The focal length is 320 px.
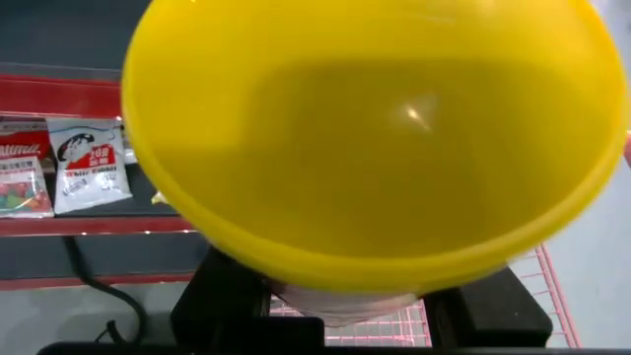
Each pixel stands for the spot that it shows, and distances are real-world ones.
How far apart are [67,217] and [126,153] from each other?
0.542ft

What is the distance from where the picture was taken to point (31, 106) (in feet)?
1.009

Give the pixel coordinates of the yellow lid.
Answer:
(375, 128)

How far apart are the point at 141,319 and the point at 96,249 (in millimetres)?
249

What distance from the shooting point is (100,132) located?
26.22 inches

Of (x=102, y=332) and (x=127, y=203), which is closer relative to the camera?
(x=127, y=203)

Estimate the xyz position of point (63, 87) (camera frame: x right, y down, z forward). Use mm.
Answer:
(-232, -85, 300)

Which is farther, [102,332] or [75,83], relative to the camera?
[102,332]

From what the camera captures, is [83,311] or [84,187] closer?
[84,187]

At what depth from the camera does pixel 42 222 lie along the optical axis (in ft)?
2.069

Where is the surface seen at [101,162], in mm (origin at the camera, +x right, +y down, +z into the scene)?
(-428, -34, 652)

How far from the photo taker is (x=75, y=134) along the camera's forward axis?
655 millimetres

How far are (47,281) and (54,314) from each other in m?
0.099

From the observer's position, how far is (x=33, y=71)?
11.55 inches

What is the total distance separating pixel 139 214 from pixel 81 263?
0.474m

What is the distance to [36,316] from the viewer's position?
0.943 m

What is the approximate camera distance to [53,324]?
0.942 meters

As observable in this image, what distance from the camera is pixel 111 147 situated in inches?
25.99
